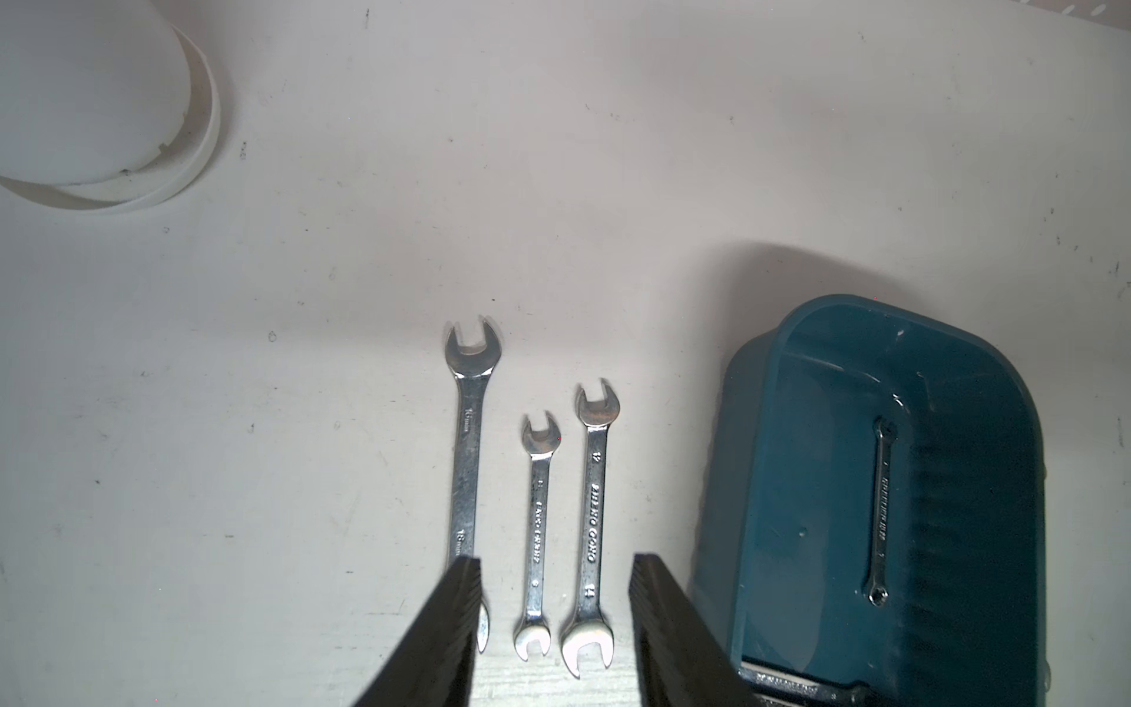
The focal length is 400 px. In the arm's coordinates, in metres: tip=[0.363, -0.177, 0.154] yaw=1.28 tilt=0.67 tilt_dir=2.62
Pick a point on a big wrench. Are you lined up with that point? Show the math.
Big wrench: at (473, 366)
Spot straight below the gripper: (518, 485)
Error right in the image ~ -0.028 m
Error up in the image ~ 0.066 m
Image right, in the arm's axes = (cos(yaw), sin(yaw)) = (cos(1.28), sin(1.28)) = (0.287, 0.958)
Image up, in the arm's axes = (-sin(yaw), cos(yaw)) = (-0.958, 0.287)
Move = error right * image right + error up * image up = -0.028 * (0.287, 0.958) + 0.066 * (-0.958, 0.287) = (-0.071, -0.008) m
Goal = tip + move = (0.363, -0.177) + (-0.071, -0.008) = (0.292, -0.185) m
Distance to move = sqrt((-0.071)**2 + (-0.008)**2) = 0.071 m
Lined up (within 0.02 m)? 0.071 >= 0.02, so no
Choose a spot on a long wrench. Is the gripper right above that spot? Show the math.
Long wrench: at (885, 433)
Spot straight below the gripper: (518, 485)
Error right in the image ~ 0.248 m
Error up in the image ~ 0.025 m
Image right, in the arm's axes = (cos(yaw), sin(yaw)) = (cos(1.28), sin(1.28)) = (0.287, 0.958)
Image up, in the arm's axes = (-sin(yaw), cos(yaw)) = (-0.958, 0.287)
Move = error right * image right + error up * image up = 0.248 * (0.287, 0.958) + 0.025 * (-0.958, 0.287) = (0.047, 0.245) m
Goal = tip + move = (0.363, -0.177) + (0.047, 0.245) = (0.410, 0.068) m
Distance to move = sqrt(0.047**2 + 0.245**2) = 0.249 m
Lined up (within 0.02 m)? 0.249 >= 0.02, so no
